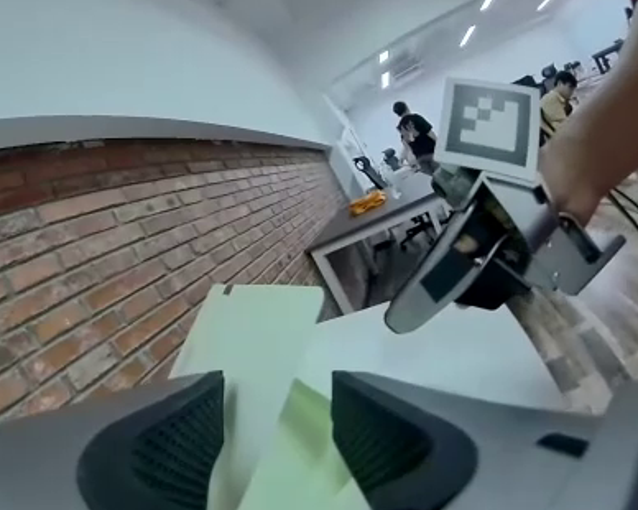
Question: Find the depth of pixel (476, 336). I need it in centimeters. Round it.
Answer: Roughly 32 centimeters.

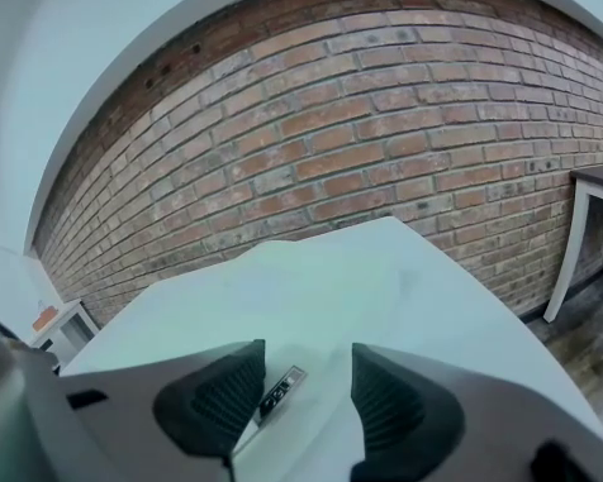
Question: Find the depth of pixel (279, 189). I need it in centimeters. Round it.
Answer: Roughly 52 centimeters.

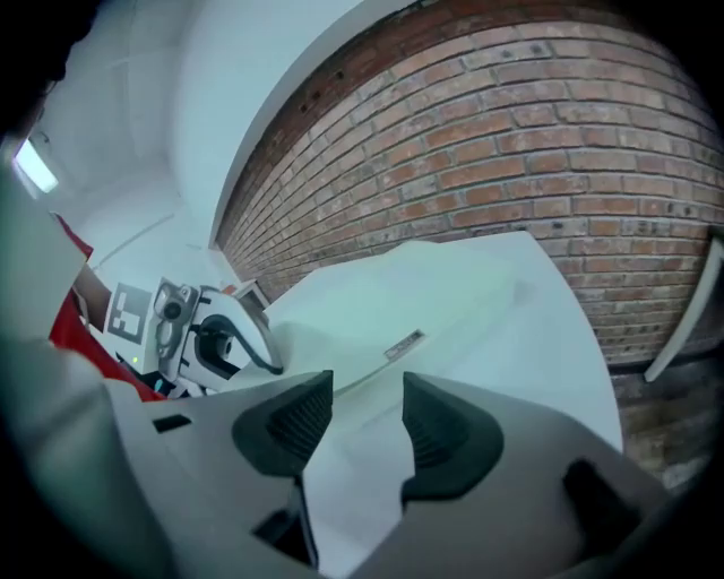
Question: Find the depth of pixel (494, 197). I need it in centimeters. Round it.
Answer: Roughly 37 centimeters.

